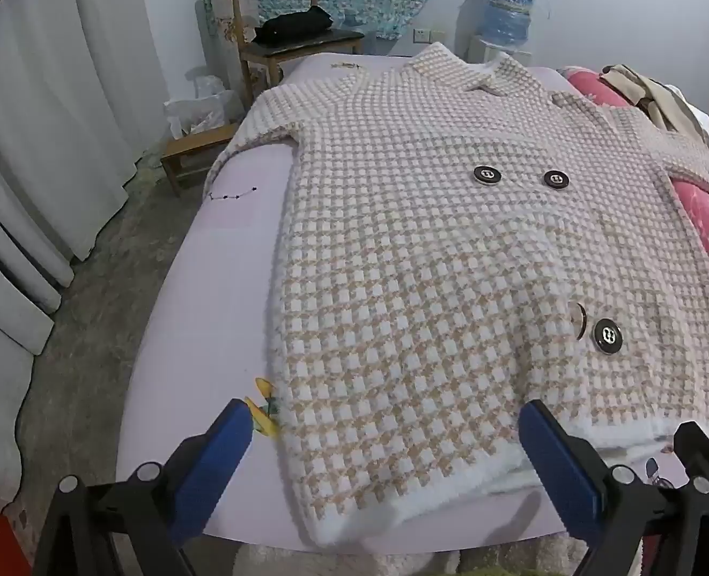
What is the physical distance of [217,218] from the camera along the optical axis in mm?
295

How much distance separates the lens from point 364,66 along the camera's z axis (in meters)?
0.504

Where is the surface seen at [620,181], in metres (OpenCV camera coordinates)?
(0.321, -0.142, 0.294)

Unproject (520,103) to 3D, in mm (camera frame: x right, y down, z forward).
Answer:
(254, -301, 417)

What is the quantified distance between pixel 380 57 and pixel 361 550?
29.37 inches

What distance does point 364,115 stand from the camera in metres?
0.374

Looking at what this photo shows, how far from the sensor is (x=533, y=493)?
0.156 metres

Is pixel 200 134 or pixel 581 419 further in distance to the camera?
pixel 200 134

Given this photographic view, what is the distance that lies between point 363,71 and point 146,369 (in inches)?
21.12

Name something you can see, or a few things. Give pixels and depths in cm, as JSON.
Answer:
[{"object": "coat", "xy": [462, 253], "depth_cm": 22.9}, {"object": "lilac bed sheet", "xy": [188, 296], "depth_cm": 24.7}]

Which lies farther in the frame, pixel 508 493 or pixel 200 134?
pixel 200 134

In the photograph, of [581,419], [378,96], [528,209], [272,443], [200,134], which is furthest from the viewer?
[200,134]

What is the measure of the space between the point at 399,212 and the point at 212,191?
0.201 m

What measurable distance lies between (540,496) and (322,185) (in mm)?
305

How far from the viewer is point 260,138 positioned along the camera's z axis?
0.356 meters

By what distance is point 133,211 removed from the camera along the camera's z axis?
1.077m

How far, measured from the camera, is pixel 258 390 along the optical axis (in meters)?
0.203

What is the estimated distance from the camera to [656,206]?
256 millimetres
